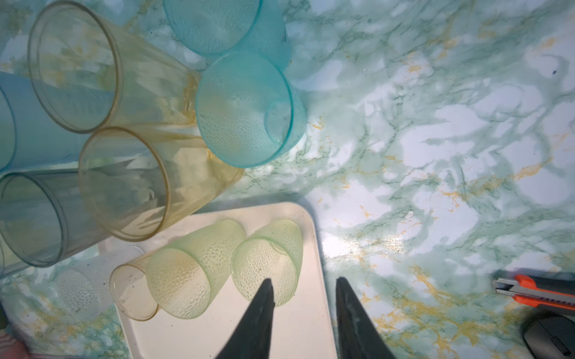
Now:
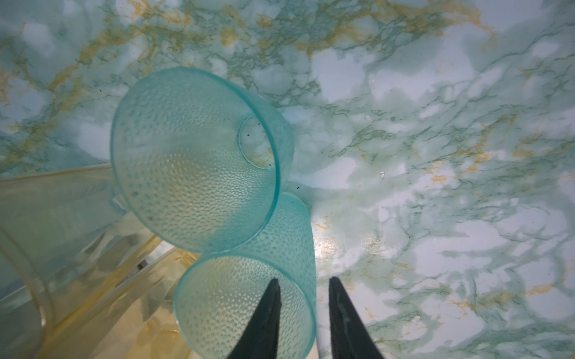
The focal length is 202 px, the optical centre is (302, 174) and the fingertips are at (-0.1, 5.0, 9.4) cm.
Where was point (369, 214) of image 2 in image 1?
[357, 110]
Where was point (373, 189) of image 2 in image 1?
[358, 86]
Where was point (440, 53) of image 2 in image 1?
out of view
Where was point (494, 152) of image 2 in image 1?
[460, 37]
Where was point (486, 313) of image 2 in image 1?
[478, 203]
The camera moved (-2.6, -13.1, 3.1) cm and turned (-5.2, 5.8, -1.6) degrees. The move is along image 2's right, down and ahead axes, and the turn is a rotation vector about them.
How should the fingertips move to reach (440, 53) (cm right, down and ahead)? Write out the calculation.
In image 1: out of view, so can't triangulate
Depth: about 16.7 cm
Right of the camera: about 11.3 cm
Down from the camera: about -9.4 cm
From the fingertips = (right, down, depth) - fingertips = (11.3, -9.4, 16.7) - (-0.1, 5.0, 9.4) = (11.4, -14.4, 7.3) cm
Between the fingers? no
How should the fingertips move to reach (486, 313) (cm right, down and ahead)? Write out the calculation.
In image 1: (478, 203)
Lens distortion: small
With the camera's turn undone = (478, 203) rotated by (5.2, -5.8, 1.6) degrees = (443, 187)
Shift in y = 187 - 313 = -126 px
Pixels from centre = 187 - 174 = 13 px
Depth = (focal length * move down - pixels from centre * move ahead) / shift = (202 * (-13.1) - 13 * 3.1) / (-126) = (-2646.2 - 40.3) / (-126) = -2686.5 / (-126) = 21.3 cm
Right of the camera: about 19.3 cm
Down from the camera: about 14.0 cm
From the fingertips = (right, down, depth) - fingertips = (19.3, 14.0, 21.3) - (-0.1, 5.0, 9.4) = (19.4, 9.0, 11.9) cm
Between the fingers? no
